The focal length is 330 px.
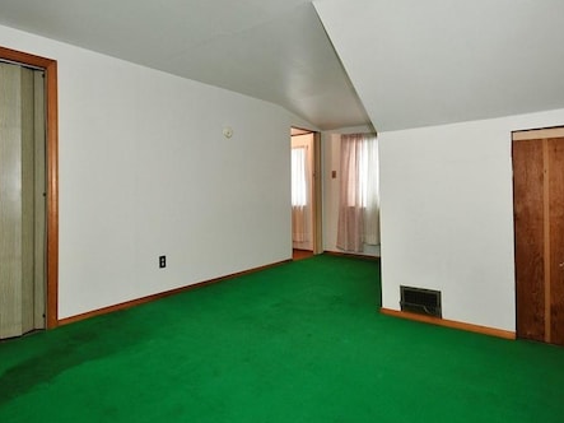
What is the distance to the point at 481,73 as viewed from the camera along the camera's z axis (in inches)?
81.7

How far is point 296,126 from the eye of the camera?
5.06 metres

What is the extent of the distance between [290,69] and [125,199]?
2.06 m

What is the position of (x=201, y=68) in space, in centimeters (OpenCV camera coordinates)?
(-82, -146, 325)

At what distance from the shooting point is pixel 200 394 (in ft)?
5.97

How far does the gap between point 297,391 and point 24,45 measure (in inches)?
122

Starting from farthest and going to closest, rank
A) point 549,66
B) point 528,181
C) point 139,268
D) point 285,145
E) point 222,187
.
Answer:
point 285,145 → point 222,187 → point 139,268 → point 528,181 → point 549,66

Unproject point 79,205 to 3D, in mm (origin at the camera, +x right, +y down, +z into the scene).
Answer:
(-1725, -58, 2813)

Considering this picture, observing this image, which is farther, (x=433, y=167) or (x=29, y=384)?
(x=433, y=167)

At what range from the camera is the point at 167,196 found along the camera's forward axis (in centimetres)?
346

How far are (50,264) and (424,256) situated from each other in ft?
9.88

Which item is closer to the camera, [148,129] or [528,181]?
[528,181]

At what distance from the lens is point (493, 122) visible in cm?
240

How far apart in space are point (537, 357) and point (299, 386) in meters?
1.54

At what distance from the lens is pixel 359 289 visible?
3.63m

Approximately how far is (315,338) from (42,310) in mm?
2154

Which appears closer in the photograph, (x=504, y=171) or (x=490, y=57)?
(x=490, y=57)

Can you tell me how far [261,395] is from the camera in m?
1.80

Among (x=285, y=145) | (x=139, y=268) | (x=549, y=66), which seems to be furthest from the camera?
(x=285, y=145)

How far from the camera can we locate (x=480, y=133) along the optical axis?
2452 mm

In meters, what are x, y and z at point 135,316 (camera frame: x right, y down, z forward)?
(-1.27, 0.90, 2.94)

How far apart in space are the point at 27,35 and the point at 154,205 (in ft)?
5.64

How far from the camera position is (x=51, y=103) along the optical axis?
2.60m
